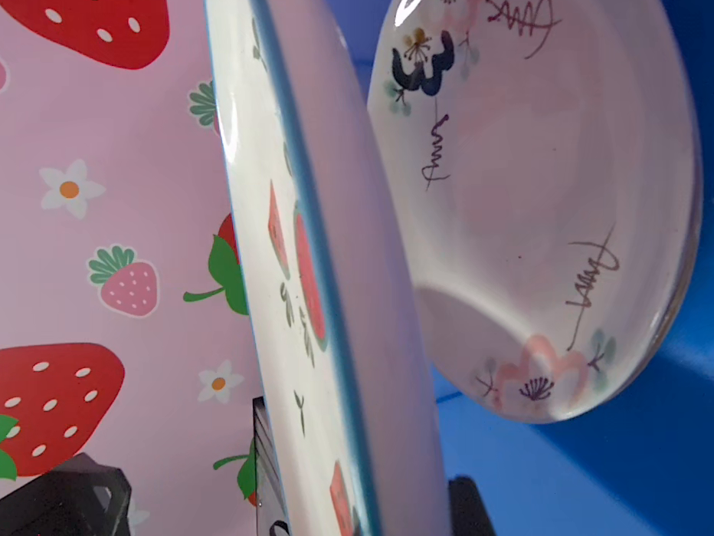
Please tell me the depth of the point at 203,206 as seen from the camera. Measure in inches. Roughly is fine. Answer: 28in
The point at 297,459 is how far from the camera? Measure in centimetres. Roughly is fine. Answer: 21cm
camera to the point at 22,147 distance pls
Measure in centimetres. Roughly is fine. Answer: 61cm
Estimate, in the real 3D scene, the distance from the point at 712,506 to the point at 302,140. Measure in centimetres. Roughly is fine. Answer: 19cm
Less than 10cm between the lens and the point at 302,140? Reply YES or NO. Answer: YES
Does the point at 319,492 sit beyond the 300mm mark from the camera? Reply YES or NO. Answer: NO
